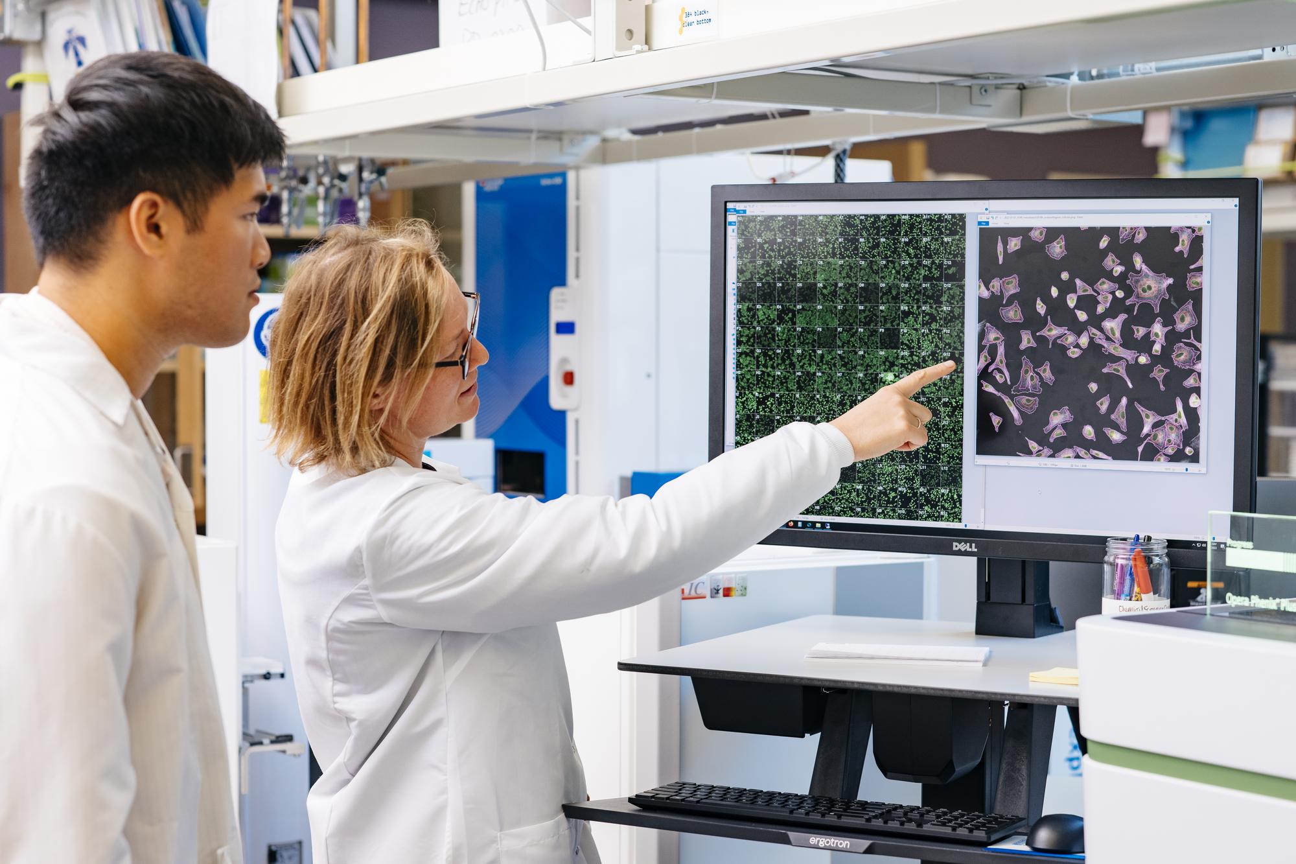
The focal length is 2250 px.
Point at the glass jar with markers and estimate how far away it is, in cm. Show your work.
Position in the image: (1135, 575)
Edges: (1129, 611), (1142, 537)
Span in the image = sqrt((1142 - 1129)^2 + (611 - 537)^2) = 75 px
Real span: about 8.3 cm
Distance from the camera = focal length * real span / span in the image = 2250 * 8.3 / 75 = 249.0 cm
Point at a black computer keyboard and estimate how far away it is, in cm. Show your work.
Position in the image: (832, 813)
Edges: (630, 798), (1018, 829)
Span in the image = sqrt((1018 - 630)^2 + (829 - 798)^2) = 389 px
Real span: about 41.8 cm
Distance from the camera = focal length * real span / span in the image = 2250 * 41.8 / 389 = 241.8 cm
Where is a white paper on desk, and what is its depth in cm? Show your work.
Position in the image: (902, 653)
Edges: (806, 651), (989, 655)
Span in the image = sqrt((989 - 806)^2 + (655 - 651)^2) = 183 px
Real span: about 20.7 cm
Distance from the camera = focal length * real span / span in the image = 2250 * 20.7 / 183 = 254.5 cm
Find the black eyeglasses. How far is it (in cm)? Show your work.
Position in the image: (470, 335)
Edges: (460, 373), (475, 293)
Span in the image = sqrt((475 - 460)^2 + (373 - 293)^2) = 81 px
Real span: about 9.0 cm
Distance from the camera = focal length * real span / span in the image = 2250 * 9.0 / 81 = 250.0 cm
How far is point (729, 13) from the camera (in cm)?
263.4
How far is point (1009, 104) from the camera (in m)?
3.10
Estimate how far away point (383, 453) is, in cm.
238.0
